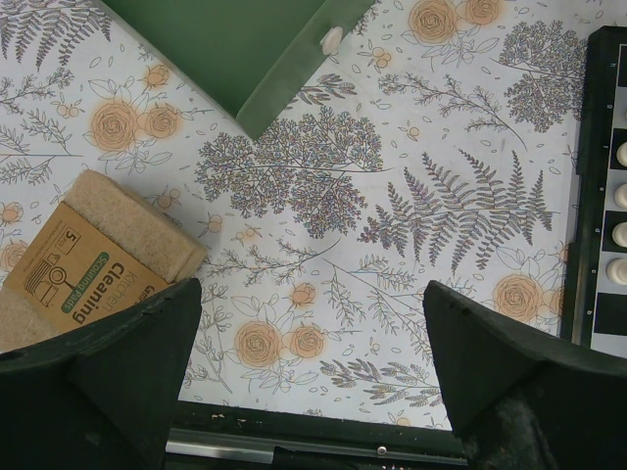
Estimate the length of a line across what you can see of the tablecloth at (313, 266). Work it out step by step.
Real size ≈ 29.3 cm
Edge pixels: (313, 30), (313, 415)
Size in the image = 415 − 30 = 385 px
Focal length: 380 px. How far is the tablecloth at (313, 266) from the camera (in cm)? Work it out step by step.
Depth = focal length × real size / size in the image = 380 × 29.3 / 385 = 28.9 cm
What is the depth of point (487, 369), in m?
0.09
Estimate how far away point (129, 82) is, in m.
0.32
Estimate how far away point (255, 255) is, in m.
0.32
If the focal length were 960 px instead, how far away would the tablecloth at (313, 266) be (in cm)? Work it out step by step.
Depth = focal length × real size / size in the image = 960 × 29.3 / 385 = 73.1 cm
